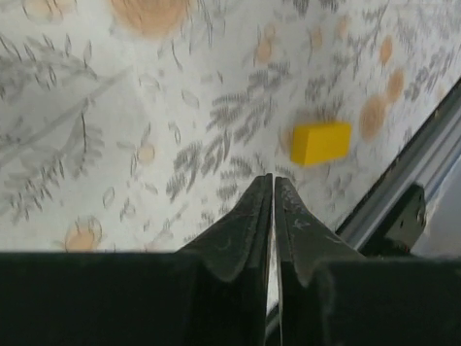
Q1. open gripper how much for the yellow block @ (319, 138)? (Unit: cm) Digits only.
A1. 2.7

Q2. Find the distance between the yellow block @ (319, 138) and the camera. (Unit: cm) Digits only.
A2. 27.9

